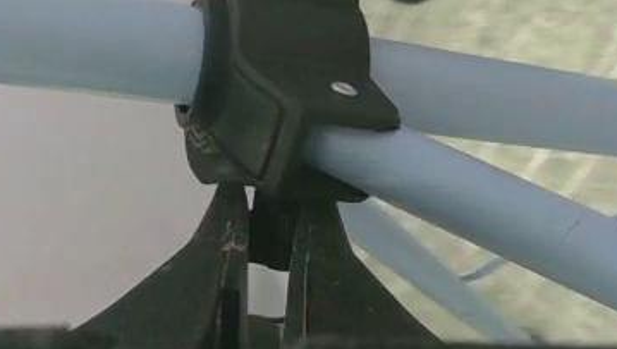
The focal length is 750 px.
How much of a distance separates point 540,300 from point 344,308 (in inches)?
14.62

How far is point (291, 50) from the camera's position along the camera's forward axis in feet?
0.424

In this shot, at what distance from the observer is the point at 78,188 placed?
0.766 metres

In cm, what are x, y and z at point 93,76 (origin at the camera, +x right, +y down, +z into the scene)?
(-3.7, -1.7, 12.6)

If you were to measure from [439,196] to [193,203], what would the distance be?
71.6 cm

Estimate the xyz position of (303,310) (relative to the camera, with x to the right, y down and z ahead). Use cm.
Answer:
(-0.1, 1.5, 8.5)

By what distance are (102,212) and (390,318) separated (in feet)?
2.427

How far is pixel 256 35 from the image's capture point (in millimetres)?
128

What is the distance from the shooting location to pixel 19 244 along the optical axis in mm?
775

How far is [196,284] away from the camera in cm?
9.2

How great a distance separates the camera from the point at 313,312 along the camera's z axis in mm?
84

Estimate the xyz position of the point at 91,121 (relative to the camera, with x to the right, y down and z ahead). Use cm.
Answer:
(-21.4, -5.4, 73.7)

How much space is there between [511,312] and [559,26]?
0.560 feet

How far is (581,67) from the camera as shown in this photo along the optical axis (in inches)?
16.11

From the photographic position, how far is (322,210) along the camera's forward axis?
12.3 centimetres

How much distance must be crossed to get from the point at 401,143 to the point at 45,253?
2.406 feet

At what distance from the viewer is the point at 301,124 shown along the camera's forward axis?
0.387ft

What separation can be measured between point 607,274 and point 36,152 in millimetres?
692
